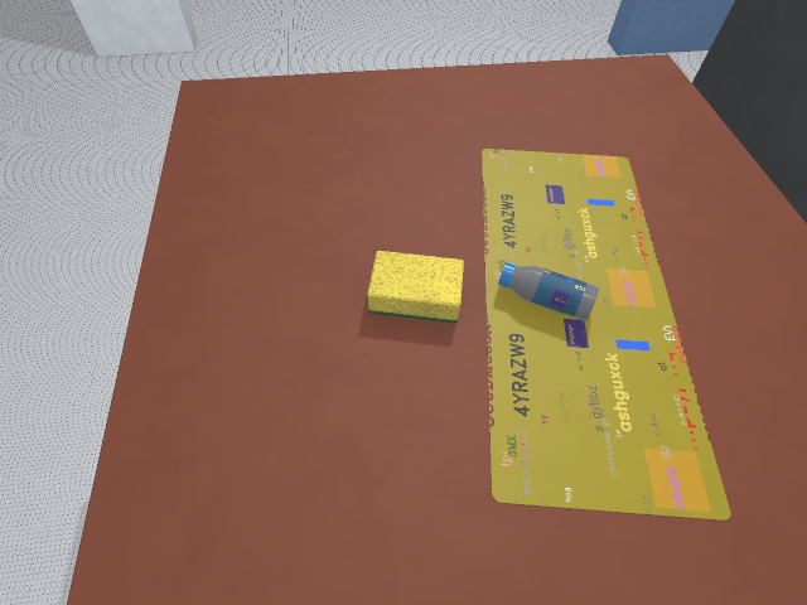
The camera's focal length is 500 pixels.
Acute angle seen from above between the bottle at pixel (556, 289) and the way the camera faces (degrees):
68°
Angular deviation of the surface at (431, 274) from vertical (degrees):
90°
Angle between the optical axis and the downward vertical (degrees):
35°
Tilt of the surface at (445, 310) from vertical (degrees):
1°
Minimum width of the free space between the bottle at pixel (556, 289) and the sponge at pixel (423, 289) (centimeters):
4.5 cm
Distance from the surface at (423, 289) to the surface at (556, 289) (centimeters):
15.7 cm
